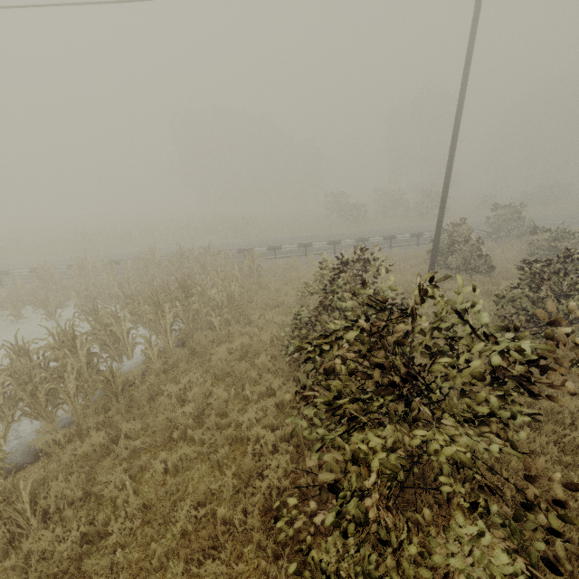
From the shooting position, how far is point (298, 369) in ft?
26.2

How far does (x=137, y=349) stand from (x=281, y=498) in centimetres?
757

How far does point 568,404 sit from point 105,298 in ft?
54.3

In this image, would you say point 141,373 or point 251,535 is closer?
point 251,535

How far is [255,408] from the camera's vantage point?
19.8 ft

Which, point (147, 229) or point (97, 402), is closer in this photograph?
point (97, 402)

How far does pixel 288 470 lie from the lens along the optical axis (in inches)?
195

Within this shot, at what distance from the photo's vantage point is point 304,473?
194 inches

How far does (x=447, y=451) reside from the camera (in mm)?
2570

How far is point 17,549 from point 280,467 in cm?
406

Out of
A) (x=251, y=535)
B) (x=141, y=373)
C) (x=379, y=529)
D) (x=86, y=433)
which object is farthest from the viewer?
(x=141, y=373)

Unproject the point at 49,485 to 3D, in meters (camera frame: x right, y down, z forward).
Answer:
(-4.14, 3.37, 4.99)

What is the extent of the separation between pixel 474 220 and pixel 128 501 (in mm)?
33996

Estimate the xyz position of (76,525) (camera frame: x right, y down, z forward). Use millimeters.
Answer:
(-3145, 3479, 4273)

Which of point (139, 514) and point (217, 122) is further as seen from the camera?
point (217, 122)

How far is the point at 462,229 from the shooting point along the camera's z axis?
14.4 m

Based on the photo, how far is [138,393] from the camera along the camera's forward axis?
23.5ft

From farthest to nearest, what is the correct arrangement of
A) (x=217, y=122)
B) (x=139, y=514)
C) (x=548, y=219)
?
(x=217, y=122) > (x=548, y=219) > (x=139, y=514)

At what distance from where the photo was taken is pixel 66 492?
4660mm
